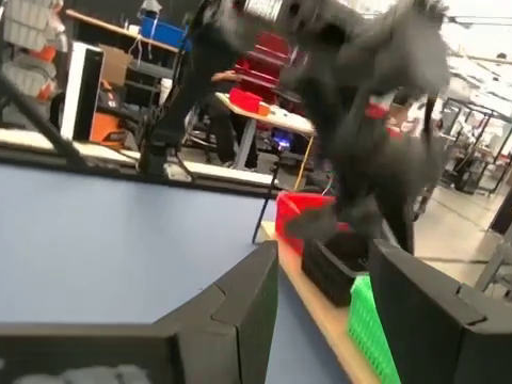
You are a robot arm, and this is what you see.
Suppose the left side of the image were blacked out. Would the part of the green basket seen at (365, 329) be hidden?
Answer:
No.
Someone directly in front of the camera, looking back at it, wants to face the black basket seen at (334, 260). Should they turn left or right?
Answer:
Left.
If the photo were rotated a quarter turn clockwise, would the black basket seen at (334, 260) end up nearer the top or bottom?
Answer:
Bottom.
